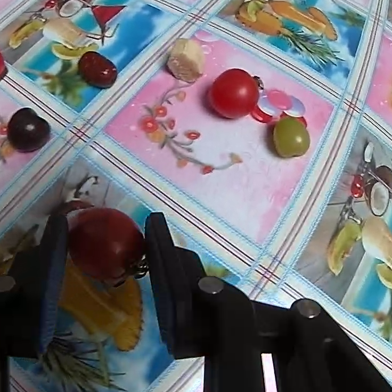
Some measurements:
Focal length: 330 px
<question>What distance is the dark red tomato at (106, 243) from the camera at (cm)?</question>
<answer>The camera is 11.0 cm from the dark red tomato at (106, 243).</answer>
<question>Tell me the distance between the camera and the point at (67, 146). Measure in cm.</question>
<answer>19.3 cm from the camera.</answer>
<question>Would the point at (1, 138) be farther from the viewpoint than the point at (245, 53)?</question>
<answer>No</answer>
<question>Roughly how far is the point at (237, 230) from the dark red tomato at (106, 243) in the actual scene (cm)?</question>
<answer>Around 9.5 cm.</answer>
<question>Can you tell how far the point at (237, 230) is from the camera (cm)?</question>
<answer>Looks like 18.8 cm.</answer>
